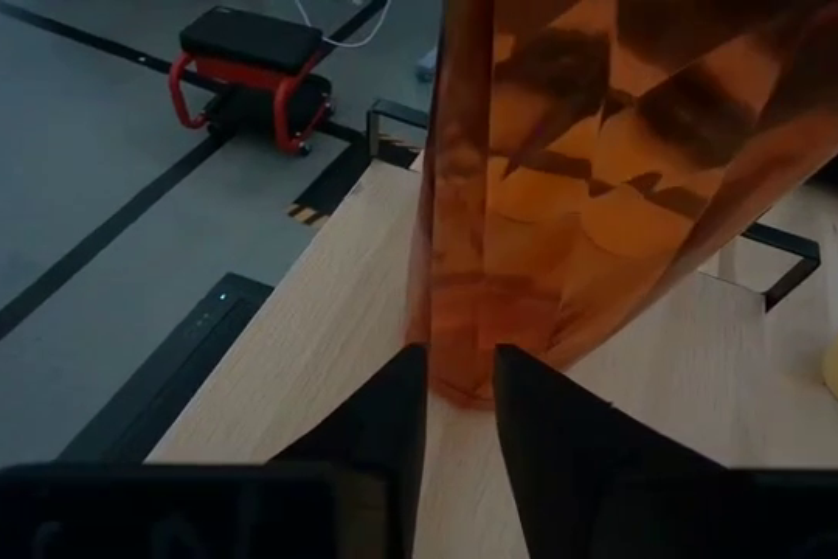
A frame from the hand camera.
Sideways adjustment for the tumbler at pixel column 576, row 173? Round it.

Approximately 2 centimetres to the right.

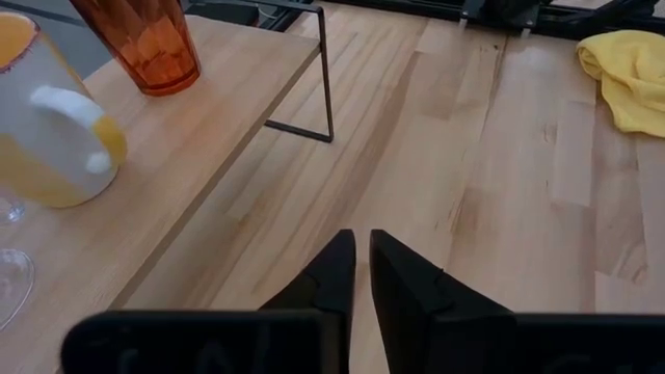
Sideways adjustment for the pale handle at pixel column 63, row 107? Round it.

Approximately 15 centimetres to the left.

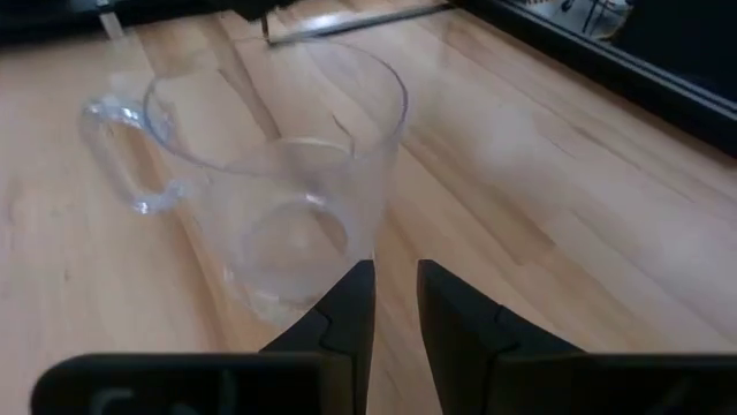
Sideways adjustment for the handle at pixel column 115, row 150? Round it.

Approximately 15 centimetres to the left.

